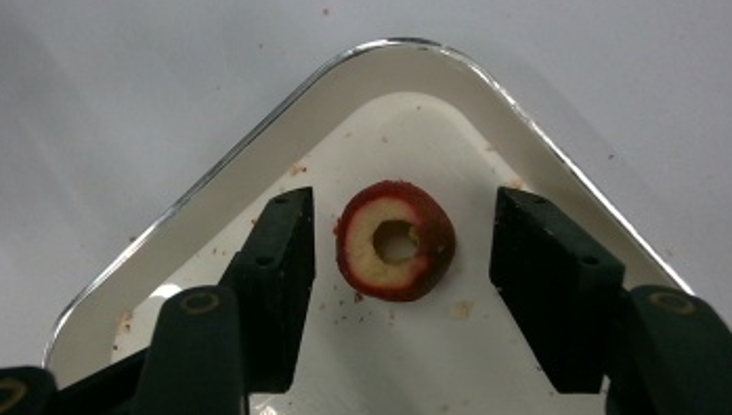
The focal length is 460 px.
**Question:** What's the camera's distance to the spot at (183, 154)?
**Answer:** 0.140 m

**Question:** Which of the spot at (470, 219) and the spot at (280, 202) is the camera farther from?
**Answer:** The spot at (470, 219)

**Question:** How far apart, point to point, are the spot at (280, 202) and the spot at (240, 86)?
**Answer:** 0.057 m

